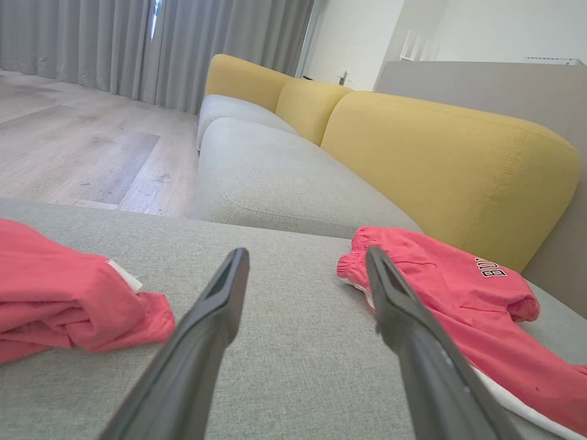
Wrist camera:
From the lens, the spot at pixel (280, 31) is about 3264 mm away.
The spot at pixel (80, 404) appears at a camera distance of 153 mm.
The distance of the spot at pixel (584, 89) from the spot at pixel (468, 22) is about 1036 mm.
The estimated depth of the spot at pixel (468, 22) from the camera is 1559 mm.
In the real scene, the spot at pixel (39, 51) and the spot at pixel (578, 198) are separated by 4051 mm, point to point.
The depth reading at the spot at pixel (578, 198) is 761 mm.
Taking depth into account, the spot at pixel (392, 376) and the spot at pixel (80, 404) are 205 mm apart.
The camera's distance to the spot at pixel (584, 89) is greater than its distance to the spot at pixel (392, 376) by 565 mm.
